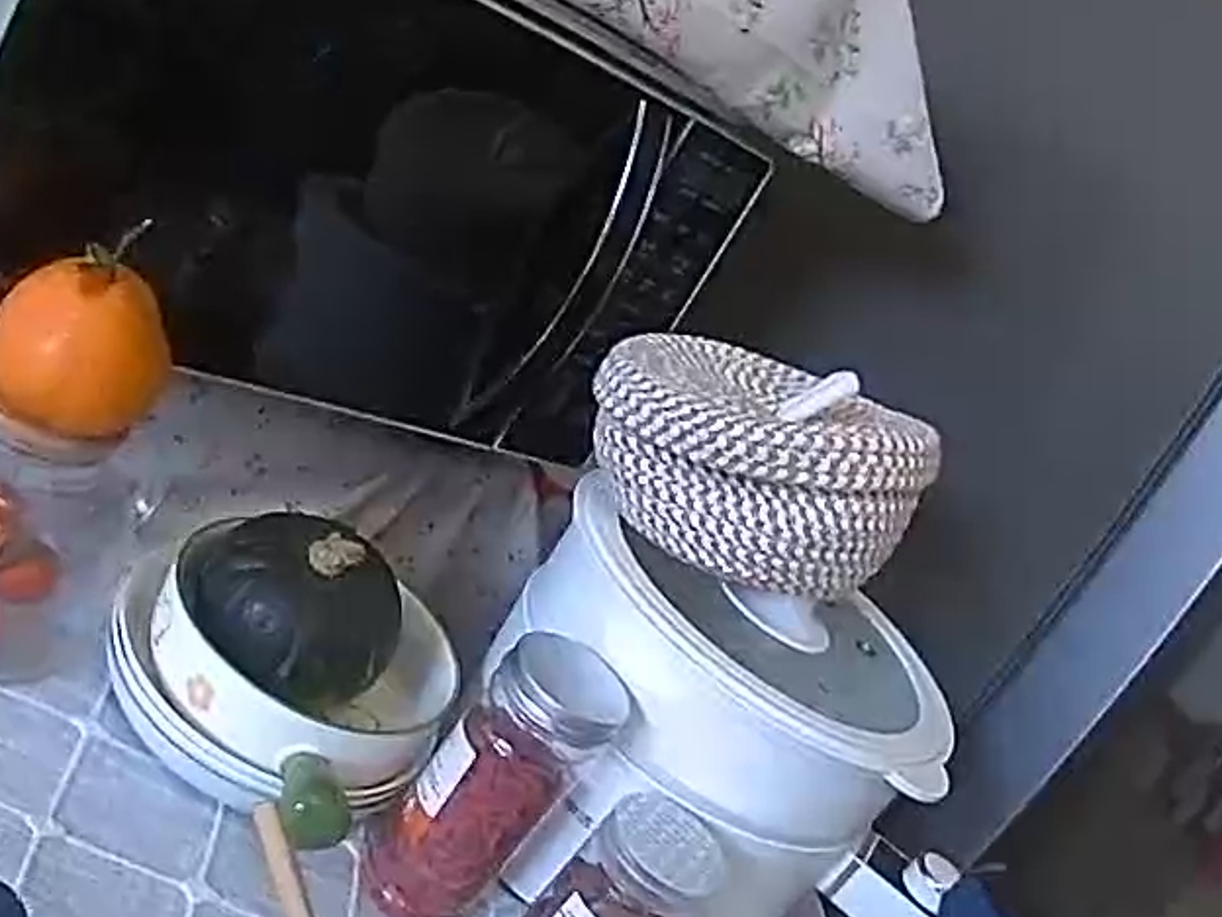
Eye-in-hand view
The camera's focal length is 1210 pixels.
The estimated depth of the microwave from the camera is 23.9 inches.
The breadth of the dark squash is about 4.2 inches.
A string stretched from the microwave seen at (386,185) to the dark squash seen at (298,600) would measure 8.8 inches.
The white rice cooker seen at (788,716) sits 20.4 inches from the camera.
